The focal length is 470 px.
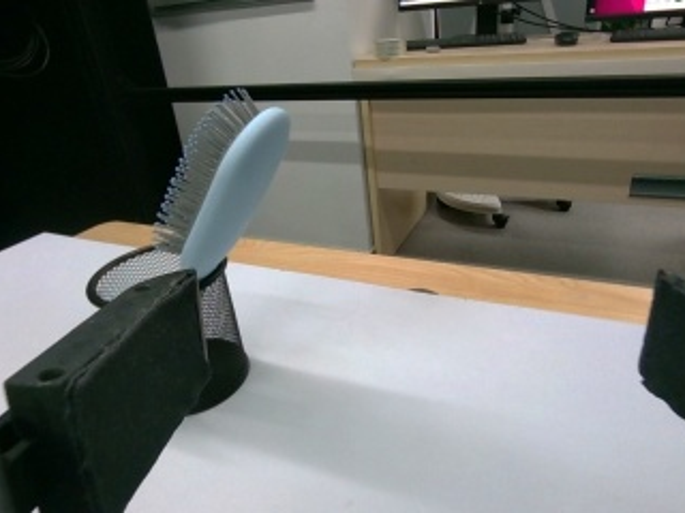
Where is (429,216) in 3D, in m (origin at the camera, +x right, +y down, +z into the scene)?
(0.404, -0.184, 2.130)

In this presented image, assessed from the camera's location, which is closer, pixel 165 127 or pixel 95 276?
pixel 95 276

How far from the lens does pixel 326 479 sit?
0.900 feet

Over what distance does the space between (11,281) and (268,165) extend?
458 mm

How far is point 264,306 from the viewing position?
0.453m

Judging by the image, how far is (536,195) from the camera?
138.8 centimetres

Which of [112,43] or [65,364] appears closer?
[65,364]

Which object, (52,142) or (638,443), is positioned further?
(52,142)

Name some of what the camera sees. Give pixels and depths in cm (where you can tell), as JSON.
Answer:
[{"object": "hairbrush", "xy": [232, 182], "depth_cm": 24.6}, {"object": "mesh cup", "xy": [221, 323]}, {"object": "wooden desk", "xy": [591, 129], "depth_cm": 121.4}]

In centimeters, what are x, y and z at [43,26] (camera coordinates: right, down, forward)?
(-81.7, -63.4, 134.1)

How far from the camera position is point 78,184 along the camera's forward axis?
1.511m

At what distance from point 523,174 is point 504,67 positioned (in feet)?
1.062

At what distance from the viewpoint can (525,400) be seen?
0.305 metres

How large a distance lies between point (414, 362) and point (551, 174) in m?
1.172

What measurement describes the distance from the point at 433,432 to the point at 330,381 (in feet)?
0.293

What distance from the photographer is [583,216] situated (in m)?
1.953

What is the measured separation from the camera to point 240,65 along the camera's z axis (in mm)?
1539

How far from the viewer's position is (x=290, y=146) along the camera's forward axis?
1.630m
